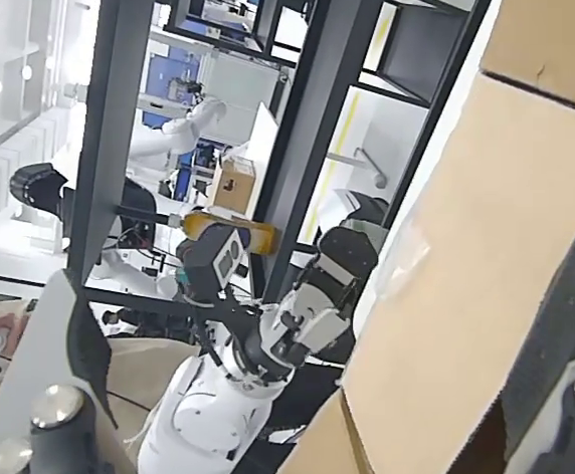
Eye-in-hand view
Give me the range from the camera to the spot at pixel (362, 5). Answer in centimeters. about 67.7 centimeters
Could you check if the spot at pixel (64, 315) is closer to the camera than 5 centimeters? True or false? false
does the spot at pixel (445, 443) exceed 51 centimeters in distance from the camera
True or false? false
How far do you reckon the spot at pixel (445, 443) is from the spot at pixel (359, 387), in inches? about 4.0 inches
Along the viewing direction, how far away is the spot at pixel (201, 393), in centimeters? about 50.8 centimeters
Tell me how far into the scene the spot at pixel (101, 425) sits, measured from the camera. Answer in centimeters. about 8.2 centimeters
